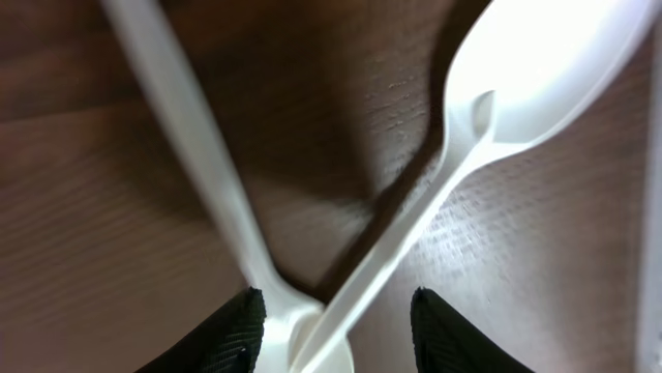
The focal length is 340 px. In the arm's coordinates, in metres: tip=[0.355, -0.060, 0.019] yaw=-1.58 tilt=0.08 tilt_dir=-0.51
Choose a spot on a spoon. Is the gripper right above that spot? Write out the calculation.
Spoon: pixel (176, 97)
Going straight down, the gripper lands at: (327, 255)
Error right in the picture ~ -0.044 m
Error up in the picture ~ 0.055 m
Picture right, in the arm's axes = (cos(yaw), sin(yaw)) = (cos(-1.58), sin(-1.58)) = (-0.009, -1.000)
Picture up, in the arm's axes = (-sin(yaw), cos(yaw)) = (1.000, -0.009)
Move = error right * picture right + error up * picture up = -0.044 * (-0.009, -1.000) + 0.055 * (1.000, -0.009) = (0.055, 0.044) m
New position = tip + move = (0.355, -0.060) + (0.055, 0.044) = (0.410, -0.016) m
Distance to move = sqrt(0.055**2 + 0.044**2) = 0.070 m
Lined up (within 0.02 m)? 0.070 >= 0.02, so no
